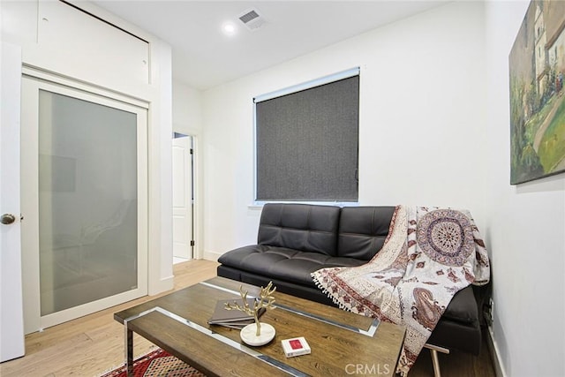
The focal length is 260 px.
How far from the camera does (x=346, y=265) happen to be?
2164mm

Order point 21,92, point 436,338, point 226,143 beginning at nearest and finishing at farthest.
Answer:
point 436,338, point 21,92, point 226,143

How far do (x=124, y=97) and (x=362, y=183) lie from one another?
2587 millimetres

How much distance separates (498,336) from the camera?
157 cm

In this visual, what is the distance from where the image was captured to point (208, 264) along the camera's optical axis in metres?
3.89

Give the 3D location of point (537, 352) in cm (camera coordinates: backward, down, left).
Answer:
(-90, 58, -89)

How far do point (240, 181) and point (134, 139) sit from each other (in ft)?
4.81

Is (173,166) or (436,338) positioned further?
(173,166)

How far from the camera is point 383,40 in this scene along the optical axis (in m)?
2.62

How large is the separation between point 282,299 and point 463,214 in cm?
158

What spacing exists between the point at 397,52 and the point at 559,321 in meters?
2.55

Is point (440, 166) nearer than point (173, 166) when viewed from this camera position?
Yes

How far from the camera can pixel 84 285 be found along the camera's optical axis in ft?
7.59

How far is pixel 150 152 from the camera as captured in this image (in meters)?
2.77

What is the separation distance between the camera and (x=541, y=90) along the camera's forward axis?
33.0 inches

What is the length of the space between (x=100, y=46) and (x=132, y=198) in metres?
1.46

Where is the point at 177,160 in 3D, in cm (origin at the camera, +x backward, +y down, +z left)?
(-435, -48, 178)

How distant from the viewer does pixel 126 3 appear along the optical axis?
2320mm

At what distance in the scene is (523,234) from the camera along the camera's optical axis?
109cm

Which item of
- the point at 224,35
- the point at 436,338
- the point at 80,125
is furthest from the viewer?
the point at 224,35

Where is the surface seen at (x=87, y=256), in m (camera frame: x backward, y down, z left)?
(-2.33, 0.62, 1.78)

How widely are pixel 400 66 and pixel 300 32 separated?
1088 mm

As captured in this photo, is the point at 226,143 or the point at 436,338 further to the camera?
the point at 226,143
